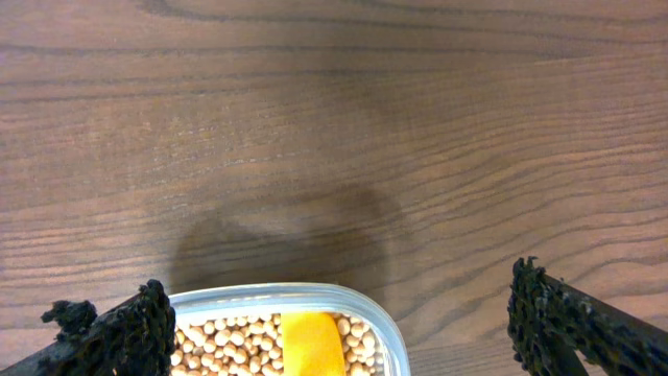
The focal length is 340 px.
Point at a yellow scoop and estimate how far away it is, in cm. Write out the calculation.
Pixel: (311, 345)
Edge pixels: (284, 346), (341, 342)
Span in pixels = √((341 − 284)² + (346 − 342)²) = 57 px
True span ≈ 2.9 cm
Distance from the camera = focal length × true span ÷ span in pixels = 340 × 2.9 ÷ 57 = 17.3 cm
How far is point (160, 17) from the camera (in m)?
0.229
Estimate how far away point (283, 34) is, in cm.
23.4
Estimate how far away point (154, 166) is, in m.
0.228
